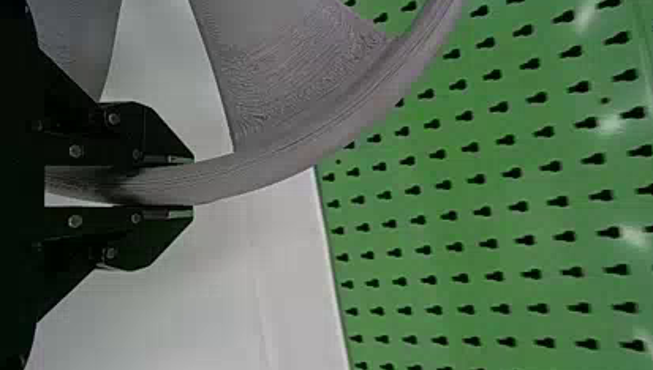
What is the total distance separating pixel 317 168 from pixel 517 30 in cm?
38.6

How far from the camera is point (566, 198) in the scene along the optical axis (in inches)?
18.40

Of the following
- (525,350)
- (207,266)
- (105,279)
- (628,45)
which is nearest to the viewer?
(105,279)

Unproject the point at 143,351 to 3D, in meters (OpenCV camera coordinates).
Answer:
(-0.164, 0.149, 0.304)

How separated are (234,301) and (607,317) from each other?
1.606 feet

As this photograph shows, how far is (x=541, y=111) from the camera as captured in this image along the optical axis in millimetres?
475

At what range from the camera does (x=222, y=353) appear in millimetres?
381

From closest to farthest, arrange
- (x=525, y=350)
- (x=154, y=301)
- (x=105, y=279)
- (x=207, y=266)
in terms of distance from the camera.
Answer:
(x=105, y=279), (x=154, y=301), (x=207, y=266), (x=525, y=350)

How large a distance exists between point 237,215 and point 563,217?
1.461 ft

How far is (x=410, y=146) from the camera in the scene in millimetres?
564

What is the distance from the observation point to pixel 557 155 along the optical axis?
46.8cm

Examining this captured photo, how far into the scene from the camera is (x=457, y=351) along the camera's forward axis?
537 mm

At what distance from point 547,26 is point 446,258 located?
0.37 meters

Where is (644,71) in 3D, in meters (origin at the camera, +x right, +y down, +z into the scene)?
(0.401, -0.143, 0.423)

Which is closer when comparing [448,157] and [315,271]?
[448,157]

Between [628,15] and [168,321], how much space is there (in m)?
0.65

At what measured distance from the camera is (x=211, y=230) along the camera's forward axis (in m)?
0.40

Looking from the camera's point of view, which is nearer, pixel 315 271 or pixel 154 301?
pixel 154 301

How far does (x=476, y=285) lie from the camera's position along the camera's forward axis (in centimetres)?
52.2

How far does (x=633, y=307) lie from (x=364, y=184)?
0.41 meters

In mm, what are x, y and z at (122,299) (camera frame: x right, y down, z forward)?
(-178, 100, 297)

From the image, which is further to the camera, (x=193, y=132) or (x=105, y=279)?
(x=193, y=132)

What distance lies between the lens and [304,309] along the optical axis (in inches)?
21.12
